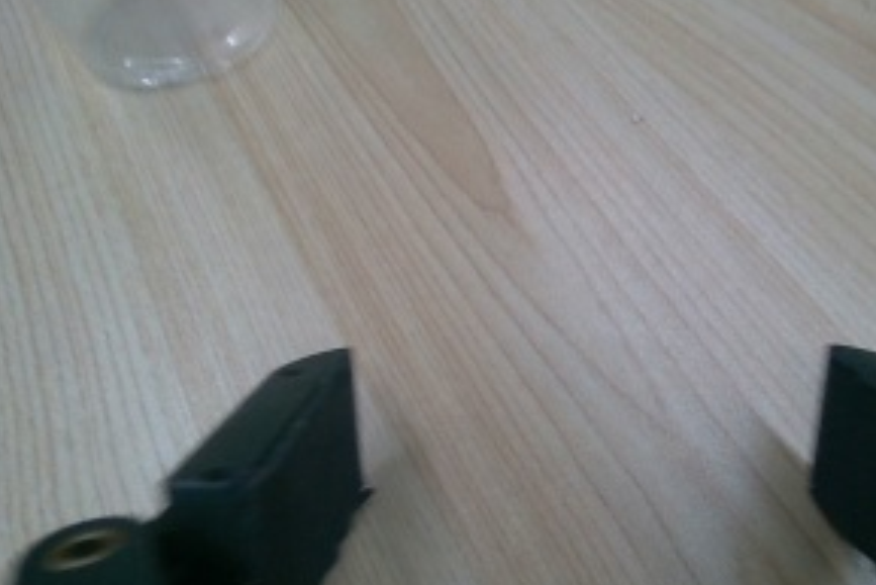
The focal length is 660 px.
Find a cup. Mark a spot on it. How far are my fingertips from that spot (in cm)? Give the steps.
Where the fingertips would meet: pixel (581, 390), depth ≈ 11.2 cm
Cup: pixel (159, 28), depth ≈ 16.2 cm
Ahead = object depth - fingertip depth = 16.2 - 11.2 = 5.0 cm
Right of the fingertips ≈ -10.1 cm
Down from the fingertips ≈ -8.6 cm
Straight-line distance = sqrt(ahead^2 + right^2 + down^2) = sqrt(5.0^2 + (-10.1)^2 + (-8.6)^2) = 14.2 cm
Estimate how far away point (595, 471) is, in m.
0.10
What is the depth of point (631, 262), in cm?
12.6
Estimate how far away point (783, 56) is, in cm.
15.6
